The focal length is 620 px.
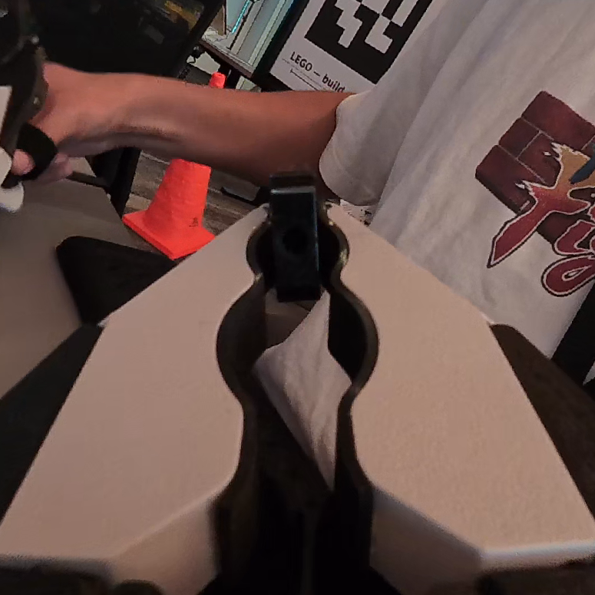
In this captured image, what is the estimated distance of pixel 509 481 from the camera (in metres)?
0.07

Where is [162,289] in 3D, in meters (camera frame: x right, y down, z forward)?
(-0.023, -0.002, 0.103)

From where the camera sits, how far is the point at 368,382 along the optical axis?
8.5 cm

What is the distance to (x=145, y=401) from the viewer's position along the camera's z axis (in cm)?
8.3

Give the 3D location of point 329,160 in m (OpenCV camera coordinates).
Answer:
(0.025, -0.114, 0.500)

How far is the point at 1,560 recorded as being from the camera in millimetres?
65

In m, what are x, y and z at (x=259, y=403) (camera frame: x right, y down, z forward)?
(-0.024, 0.063, 0.383)

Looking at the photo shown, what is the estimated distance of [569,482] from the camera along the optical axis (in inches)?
2.85

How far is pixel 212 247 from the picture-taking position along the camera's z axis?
113 mm

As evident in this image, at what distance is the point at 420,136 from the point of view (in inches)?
14.82

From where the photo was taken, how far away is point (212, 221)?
3003mm

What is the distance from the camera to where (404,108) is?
0.43 meters
